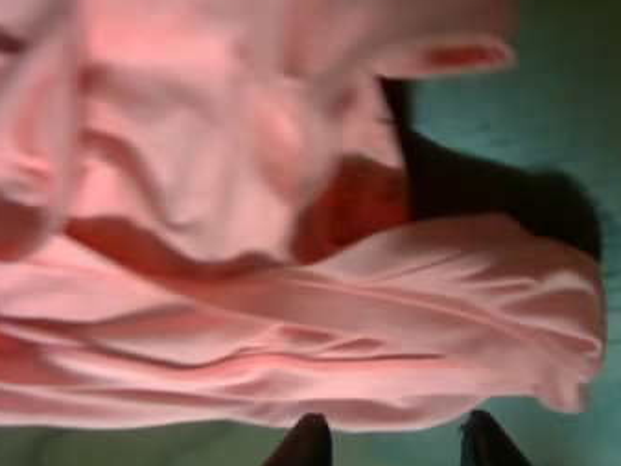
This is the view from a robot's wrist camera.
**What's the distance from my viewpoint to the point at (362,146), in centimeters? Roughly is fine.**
19

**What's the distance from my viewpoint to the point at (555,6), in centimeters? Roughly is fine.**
15

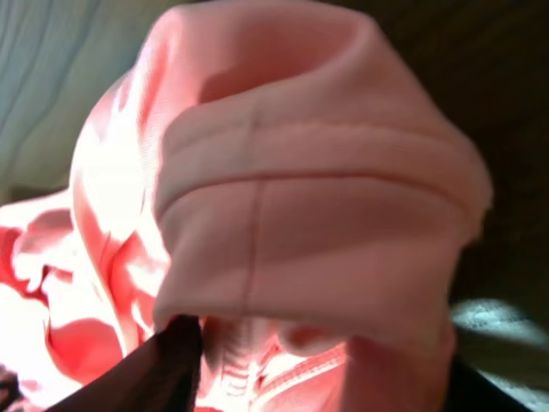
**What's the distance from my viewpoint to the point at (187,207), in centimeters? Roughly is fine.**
8

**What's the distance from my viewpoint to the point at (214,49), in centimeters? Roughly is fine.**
8

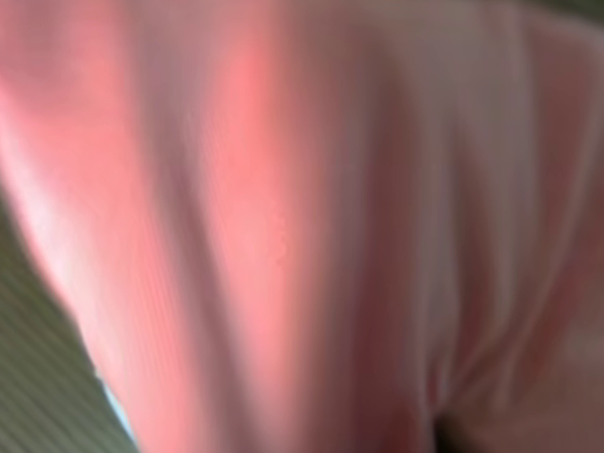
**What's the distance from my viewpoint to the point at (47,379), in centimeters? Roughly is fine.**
26

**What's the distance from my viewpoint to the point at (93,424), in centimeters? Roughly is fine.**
25

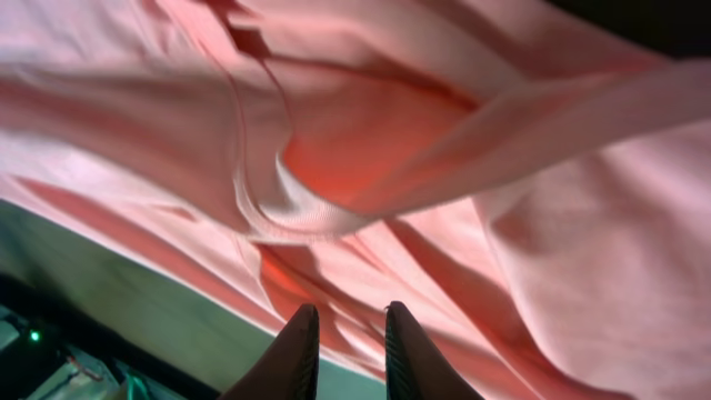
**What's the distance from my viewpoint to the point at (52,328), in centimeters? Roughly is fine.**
46

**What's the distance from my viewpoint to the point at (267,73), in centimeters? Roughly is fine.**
13

